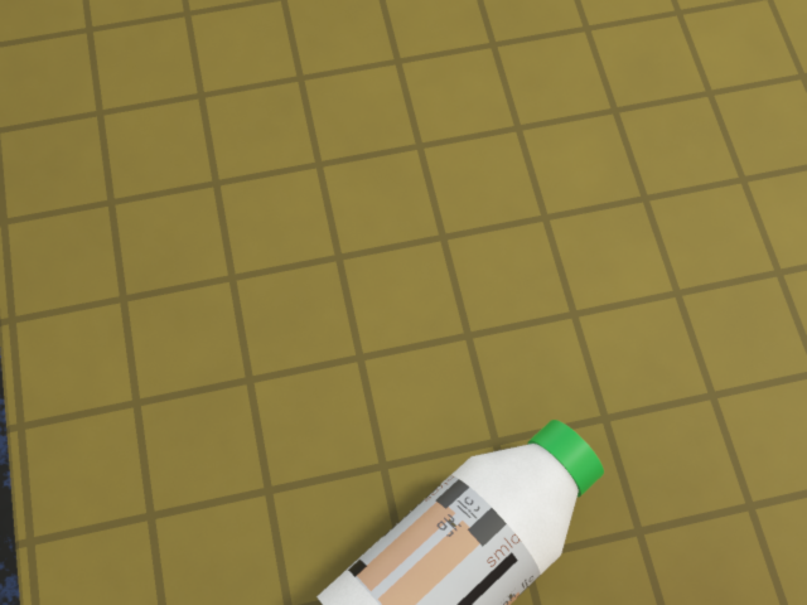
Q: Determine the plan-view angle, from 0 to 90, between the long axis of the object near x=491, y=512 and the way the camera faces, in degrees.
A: about 45°
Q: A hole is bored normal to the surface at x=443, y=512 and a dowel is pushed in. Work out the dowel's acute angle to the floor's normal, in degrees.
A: about 38°
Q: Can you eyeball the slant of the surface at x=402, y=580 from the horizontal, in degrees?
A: about 16°
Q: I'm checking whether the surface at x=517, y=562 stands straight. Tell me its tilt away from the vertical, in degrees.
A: about 51°
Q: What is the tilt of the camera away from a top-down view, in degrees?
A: about 21°
